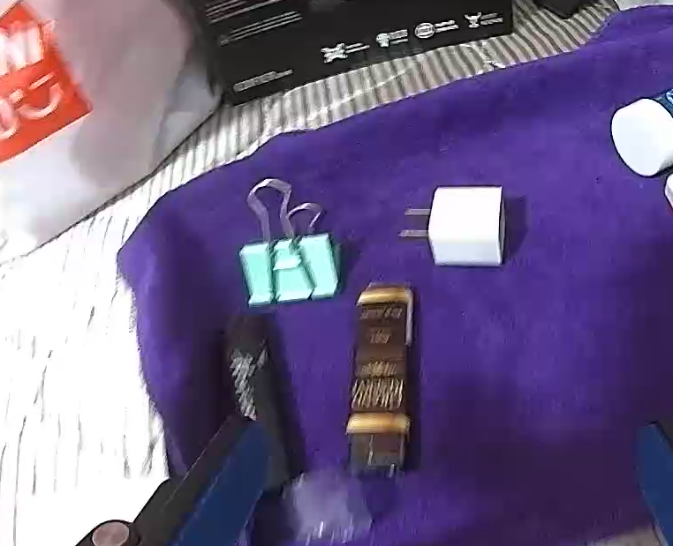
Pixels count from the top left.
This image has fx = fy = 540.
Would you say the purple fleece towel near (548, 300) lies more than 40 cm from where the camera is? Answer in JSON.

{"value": false}

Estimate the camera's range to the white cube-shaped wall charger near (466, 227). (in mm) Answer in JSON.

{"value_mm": 212}

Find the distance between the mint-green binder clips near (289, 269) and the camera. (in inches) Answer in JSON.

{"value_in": 9.5}

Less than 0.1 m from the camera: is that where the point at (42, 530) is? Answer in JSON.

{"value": false}

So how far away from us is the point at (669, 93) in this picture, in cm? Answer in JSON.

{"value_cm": 21.4}

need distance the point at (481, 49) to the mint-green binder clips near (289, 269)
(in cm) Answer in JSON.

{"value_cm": 21.7}

